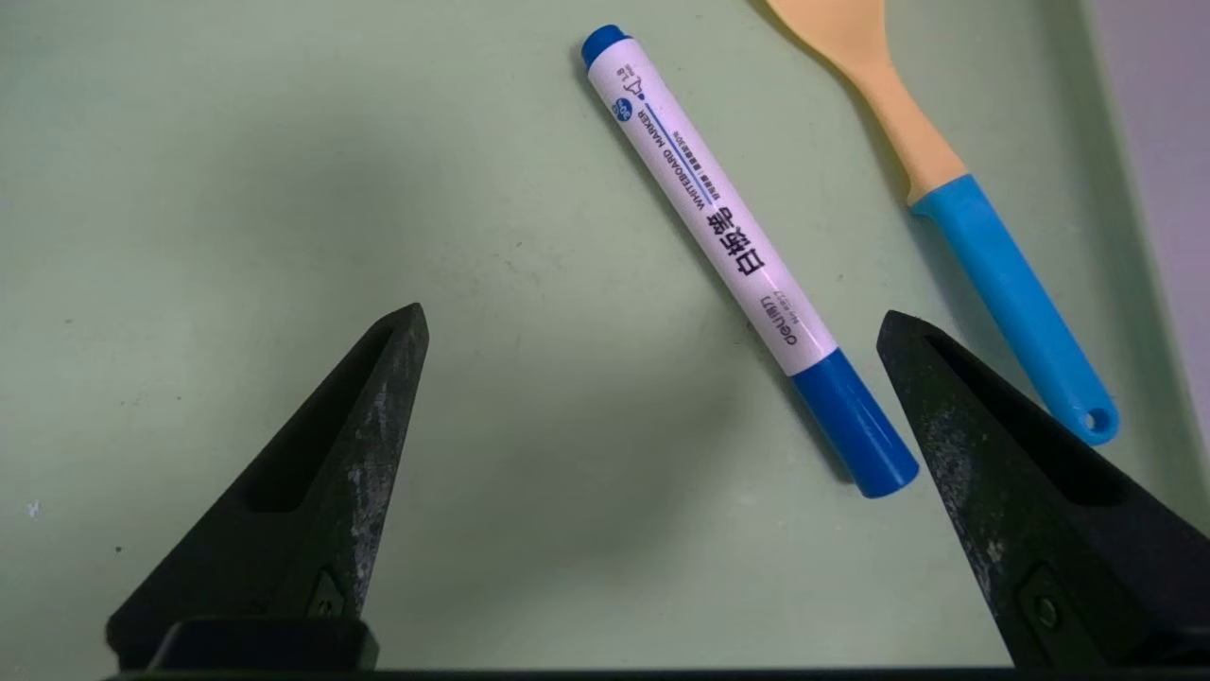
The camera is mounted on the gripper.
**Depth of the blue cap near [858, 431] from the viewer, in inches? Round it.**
It's 6 in away.

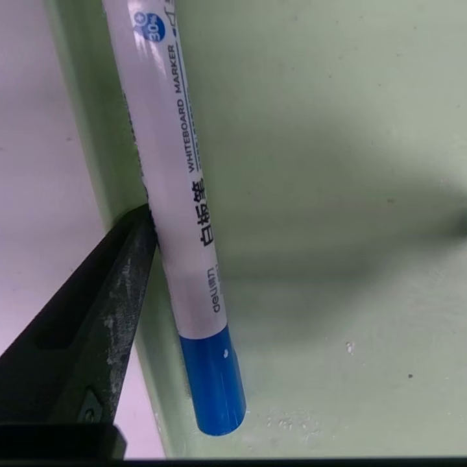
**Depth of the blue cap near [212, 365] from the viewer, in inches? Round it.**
It's 5 in away.

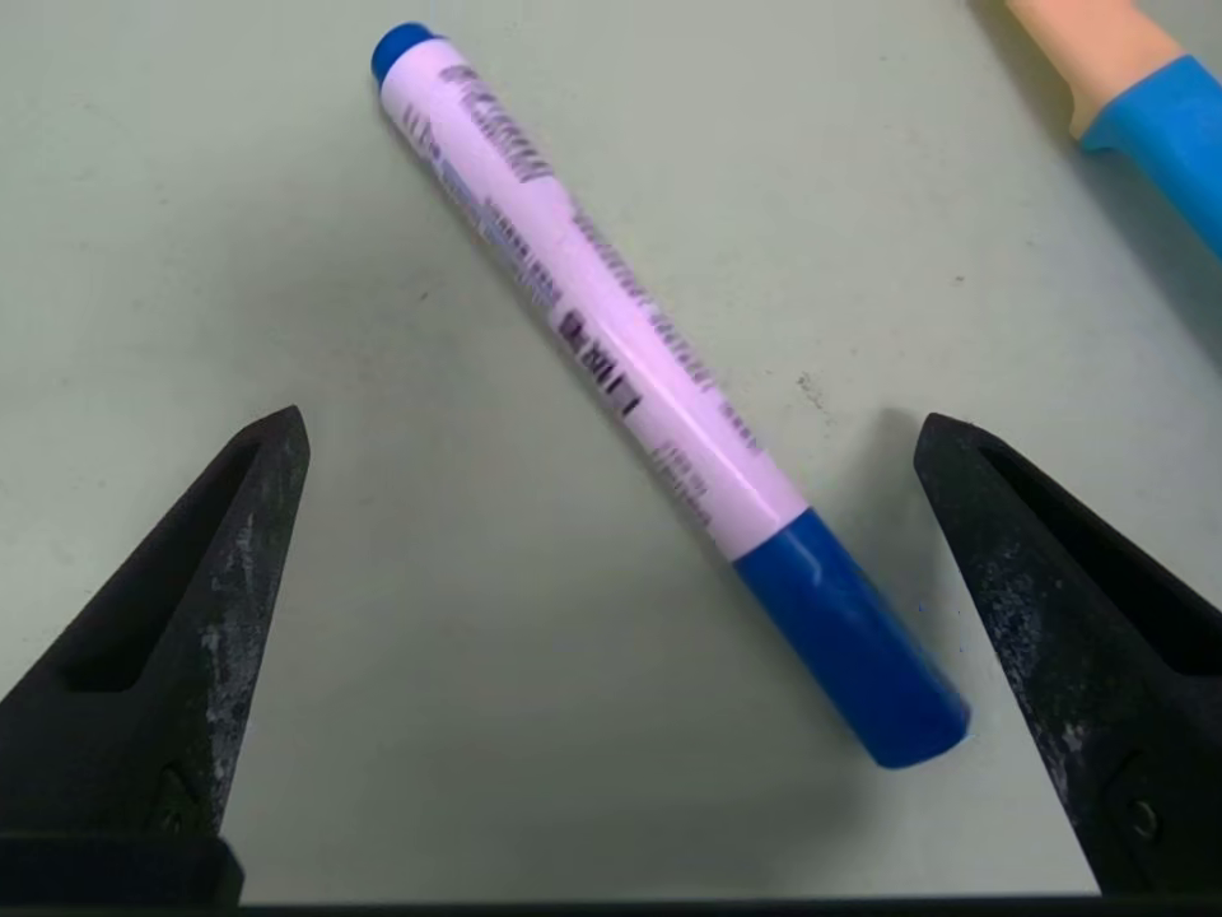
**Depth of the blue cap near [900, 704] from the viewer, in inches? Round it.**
It's 5 in away.

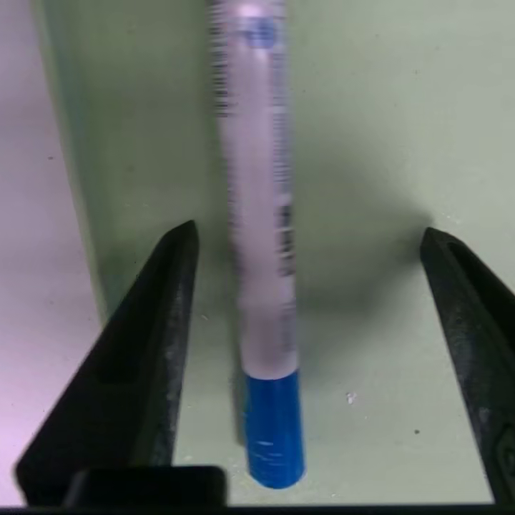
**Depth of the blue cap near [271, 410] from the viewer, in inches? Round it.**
It's 5 in away.

